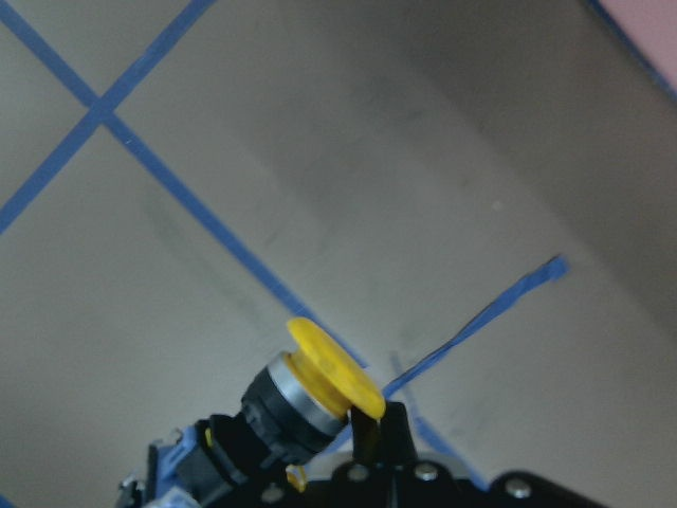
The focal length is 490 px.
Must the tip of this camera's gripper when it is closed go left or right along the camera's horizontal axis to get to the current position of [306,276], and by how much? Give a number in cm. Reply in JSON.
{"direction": "left", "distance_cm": 3.2}

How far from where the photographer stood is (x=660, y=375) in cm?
29.4

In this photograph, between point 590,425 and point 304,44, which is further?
point 590,425

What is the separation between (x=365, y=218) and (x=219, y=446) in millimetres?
174

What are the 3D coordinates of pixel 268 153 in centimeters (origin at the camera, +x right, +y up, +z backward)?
(-4.0, 5.7, -27.3)

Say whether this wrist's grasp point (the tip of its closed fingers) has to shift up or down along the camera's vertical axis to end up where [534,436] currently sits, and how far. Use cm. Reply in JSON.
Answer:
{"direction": "down", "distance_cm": 5.4}

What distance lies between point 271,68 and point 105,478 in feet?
0.901

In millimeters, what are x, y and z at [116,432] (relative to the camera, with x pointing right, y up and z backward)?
(-140, -111, -308)

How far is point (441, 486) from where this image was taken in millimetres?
108

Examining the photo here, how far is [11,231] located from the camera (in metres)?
0.290

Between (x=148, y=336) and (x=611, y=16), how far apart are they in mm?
315

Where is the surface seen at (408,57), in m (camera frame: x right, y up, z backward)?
(0.038, 0.108, -0.268)

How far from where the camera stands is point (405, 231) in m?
0.284

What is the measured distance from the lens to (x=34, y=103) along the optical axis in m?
0.280

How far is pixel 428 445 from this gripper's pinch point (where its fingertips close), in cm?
16.6

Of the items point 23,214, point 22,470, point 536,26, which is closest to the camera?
point 536,26

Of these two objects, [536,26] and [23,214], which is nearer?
[536,26]

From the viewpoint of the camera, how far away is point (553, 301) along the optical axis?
28.3 cm

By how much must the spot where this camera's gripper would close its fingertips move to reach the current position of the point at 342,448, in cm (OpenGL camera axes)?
(-1.1, -5.2, -12.0)

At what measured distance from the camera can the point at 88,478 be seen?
1.035 ft

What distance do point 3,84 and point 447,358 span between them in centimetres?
30.2

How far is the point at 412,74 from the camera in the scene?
269 millimetres

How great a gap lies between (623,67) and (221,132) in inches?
8.71

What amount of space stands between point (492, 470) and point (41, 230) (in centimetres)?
31.0

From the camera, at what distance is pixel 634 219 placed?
0.914 ft

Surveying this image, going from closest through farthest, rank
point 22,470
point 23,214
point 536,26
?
point 536,26 < point 23,214 < point 22,470
